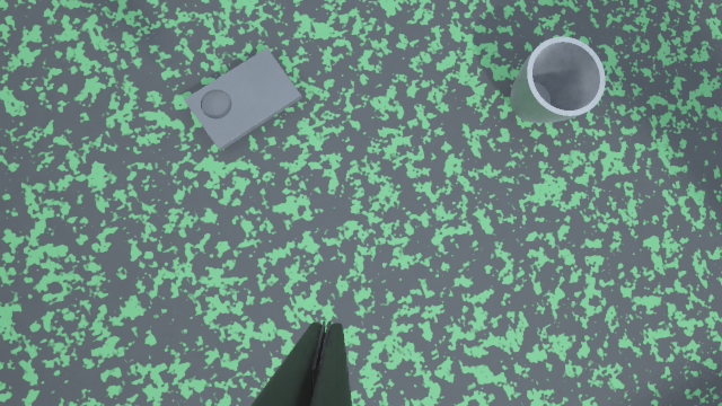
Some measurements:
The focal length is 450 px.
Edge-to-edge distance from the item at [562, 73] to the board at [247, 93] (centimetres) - 16.8 centimeters
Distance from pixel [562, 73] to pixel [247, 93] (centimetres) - 25.3 centimeters
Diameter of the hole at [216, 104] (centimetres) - 2.4 centimeters
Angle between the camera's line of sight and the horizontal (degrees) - 81°
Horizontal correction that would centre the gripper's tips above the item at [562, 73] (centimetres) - 23.9 centimeters
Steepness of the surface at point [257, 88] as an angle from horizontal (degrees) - 0°
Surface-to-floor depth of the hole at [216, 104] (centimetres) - 0.5 centimeters
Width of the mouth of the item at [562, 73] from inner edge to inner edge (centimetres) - 5.3 centimeters
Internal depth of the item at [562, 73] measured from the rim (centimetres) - 5.2 centimeters
